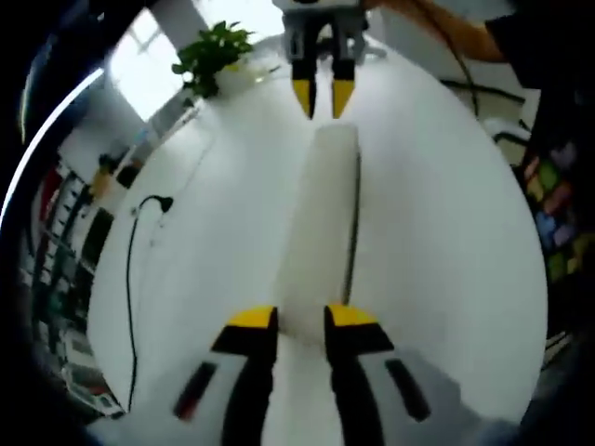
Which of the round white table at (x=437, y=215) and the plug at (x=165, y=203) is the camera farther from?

the plug

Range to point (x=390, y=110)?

10.2 in

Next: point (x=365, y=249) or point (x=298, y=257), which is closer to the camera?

point (x=298, y=257)

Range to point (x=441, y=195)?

6.5 in

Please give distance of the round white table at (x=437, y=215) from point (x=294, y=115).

12.1 in

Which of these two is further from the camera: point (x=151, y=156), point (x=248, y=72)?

point (x=151, y=156)

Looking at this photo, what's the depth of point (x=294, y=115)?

13.4 in

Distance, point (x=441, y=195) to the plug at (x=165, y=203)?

17.7 in

